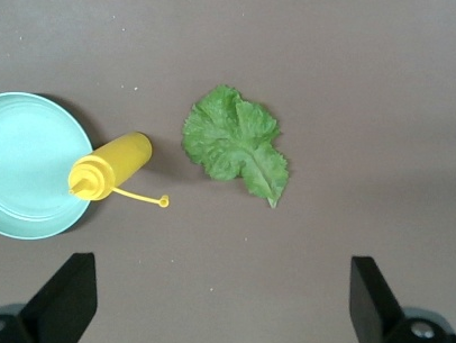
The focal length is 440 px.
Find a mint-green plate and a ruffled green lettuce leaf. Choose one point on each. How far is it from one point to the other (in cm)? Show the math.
Mint-green plate: at (15, 164), depth ~ 58.3 cm
Ruffled green lettuce leaf: at (234, 143), depth ~ 55.7 cm
Offset across the image ~ 29.9 cm
Depth offset = 58.3 - 55.7 = 2.6 cm
Distance = sqrt(offset across the image**2 + depth offset**2) = sqrt(29.9**2 + 2.6**2) = 30.0 cm
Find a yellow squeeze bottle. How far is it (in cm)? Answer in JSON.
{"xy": [109, 164], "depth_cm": 44.3}
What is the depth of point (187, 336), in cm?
61.2
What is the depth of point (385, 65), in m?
0.545
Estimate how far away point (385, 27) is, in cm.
53.8
